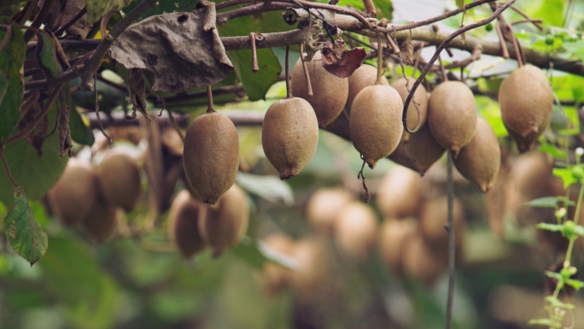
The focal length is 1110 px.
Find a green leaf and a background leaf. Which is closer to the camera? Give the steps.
Green leaf: at (245, 60), depth: about 87.6 cm
Background leaf: at (25, 230), depth: about 78.4 cm
Comparison: 78.4 < 87.6
Closer: background leaf
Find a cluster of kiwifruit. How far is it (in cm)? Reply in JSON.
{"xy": [96, 193], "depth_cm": 121.4}
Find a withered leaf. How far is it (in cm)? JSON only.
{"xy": [175, 49], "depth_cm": 71.7}
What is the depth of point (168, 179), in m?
1.249
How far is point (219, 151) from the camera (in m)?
0.751
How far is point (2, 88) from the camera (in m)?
0.739
